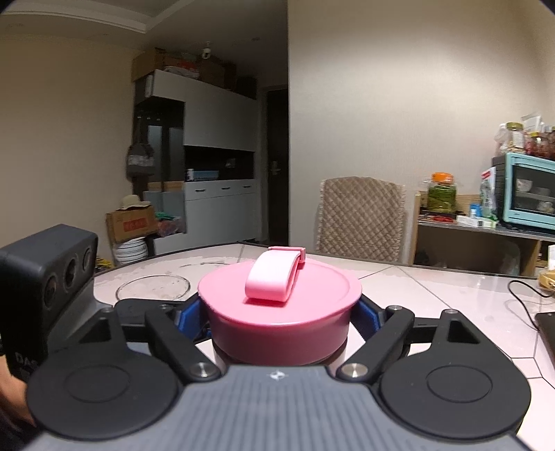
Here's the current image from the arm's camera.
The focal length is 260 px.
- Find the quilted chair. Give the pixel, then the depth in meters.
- (361,219), 1.22 metres
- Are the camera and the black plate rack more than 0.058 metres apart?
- This image doesn't seem to have a black plate rack in it.
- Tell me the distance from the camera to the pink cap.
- 0.10 metres.
